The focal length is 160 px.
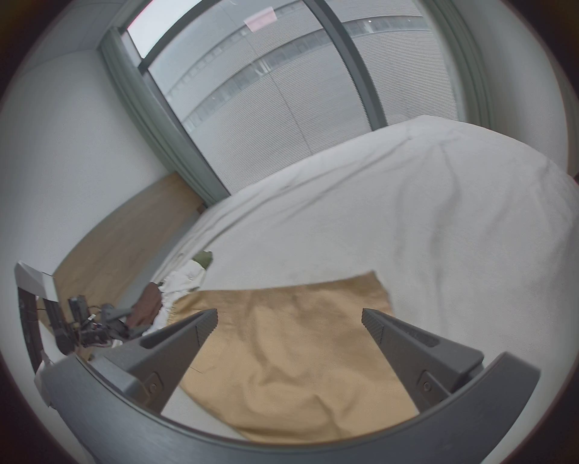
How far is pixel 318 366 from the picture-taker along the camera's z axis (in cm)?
15.9

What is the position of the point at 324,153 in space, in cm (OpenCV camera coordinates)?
(22.0, -49.5, 90.4)

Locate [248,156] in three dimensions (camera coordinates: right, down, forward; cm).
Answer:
(-33.6, -62.6, 118.4)

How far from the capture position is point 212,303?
0.308m

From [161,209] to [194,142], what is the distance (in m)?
0.656

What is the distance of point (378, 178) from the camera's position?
1.300 feet

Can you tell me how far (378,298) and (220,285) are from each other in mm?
378

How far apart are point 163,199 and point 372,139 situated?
1.481 meters

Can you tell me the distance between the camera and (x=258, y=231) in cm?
50.8

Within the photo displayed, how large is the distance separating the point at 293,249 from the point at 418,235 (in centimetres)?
25.3

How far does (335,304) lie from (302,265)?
0.357 feet

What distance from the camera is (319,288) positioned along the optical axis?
0.810 ft

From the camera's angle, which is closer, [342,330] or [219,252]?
[342,330]

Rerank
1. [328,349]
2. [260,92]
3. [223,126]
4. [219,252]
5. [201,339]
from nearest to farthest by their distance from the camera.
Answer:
1. [201,339]
2. [328,349]
3. [219,252]
4. [260,92]
5. [223,126]

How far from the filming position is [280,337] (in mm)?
217

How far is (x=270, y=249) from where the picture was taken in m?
0.402

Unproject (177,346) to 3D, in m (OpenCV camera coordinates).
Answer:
(-0.049, 0.050, 0.050)

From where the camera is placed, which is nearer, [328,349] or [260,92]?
[328,349]

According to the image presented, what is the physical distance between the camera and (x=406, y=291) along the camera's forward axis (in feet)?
0.556

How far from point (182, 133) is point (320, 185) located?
51.19 inches

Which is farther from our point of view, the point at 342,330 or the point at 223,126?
the point at 223,126

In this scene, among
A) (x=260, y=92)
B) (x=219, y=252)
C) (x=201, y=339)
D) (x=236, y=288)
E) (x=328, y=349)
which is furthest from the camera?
(x=260, y=92)

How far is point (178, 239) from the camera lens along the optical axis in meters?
1.057
